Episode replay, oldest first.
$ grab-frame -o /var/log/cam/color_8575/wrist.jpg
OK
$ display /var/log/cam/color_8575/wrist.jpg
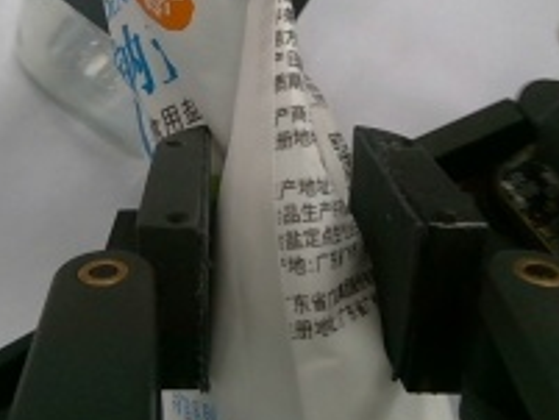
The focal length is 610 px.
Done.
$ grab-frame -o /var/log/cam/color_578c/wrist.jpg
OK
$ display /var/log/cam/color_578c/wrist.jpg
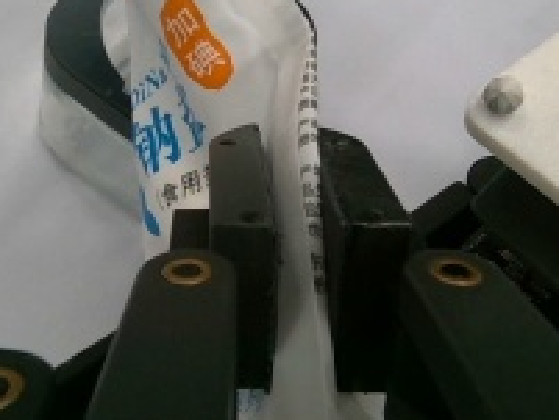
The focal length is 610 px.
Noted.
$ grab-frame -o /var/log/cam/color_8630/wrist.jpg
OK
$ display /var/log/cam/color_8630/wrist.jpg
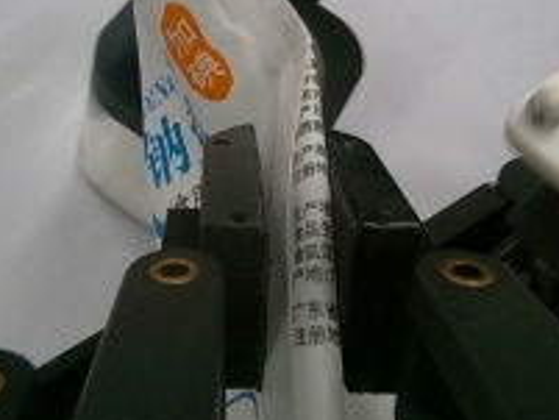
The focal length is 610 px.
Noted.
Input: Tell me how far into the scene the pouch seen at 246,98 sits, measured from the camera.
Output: The depth is 11.8 cm.
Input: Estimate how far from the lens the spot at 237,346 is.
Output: About 8.5 cm.
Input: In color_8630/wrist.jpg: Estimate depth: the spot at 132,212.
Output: It's roughly 23.2 cm from the lens.
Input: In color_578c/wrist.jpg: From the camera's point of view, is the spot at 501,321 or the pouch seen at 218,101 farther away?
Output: That would be the pouch seen at 218,101.
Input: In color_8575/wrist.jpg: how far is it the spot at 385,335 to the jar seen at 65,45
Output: About 13.6 cm apart.
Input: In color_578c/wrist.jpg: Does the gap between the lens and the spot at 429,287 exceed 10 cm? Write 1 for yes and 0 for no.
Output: 0
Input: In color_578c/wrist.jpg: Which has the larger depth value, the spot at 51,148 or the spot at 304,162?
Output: The spot at 51,148, by depth.
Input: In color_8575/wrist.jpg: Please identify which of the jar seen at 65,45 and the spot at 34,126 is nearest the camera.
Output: the jar seen at 65,45
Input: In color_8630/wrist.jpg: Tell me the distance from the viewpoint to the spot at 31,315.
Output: Roughly 21.3 cm.
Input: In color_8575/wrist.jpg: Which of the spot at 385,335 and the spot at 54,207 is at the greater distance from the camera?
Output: The spot at 54,207, by depth.
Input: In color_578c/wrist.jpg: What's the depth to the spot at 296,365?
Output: The camera is 9.0 cm from the spot at 296,365.
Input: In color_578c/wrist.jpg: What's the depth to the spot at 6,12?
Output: It's about 24.5 cm away.
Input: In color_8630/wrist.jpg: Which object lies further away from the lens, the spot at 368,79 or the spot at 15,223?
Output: The spot at 368,79 is more distant.
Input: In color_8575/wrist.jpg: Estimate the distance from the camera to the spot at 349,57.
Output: 28.3 cm or so.
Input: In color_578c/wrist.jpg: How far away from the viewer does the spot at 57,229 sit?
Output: 23.2 cm.
